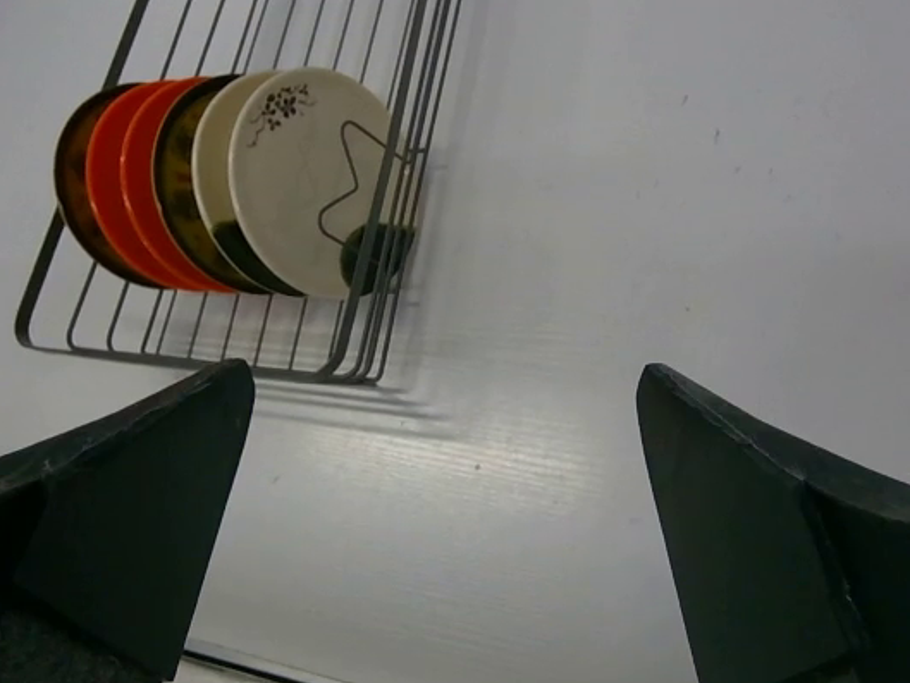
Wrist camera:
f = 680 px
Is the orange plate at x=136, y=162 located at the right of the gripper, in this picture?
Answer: no
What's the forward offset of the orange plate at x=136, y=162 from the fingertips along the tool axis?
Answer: 247 mm
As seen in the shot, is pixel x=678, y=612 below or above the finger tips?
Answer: below
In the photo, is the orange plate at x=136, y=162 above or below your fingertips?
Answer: above
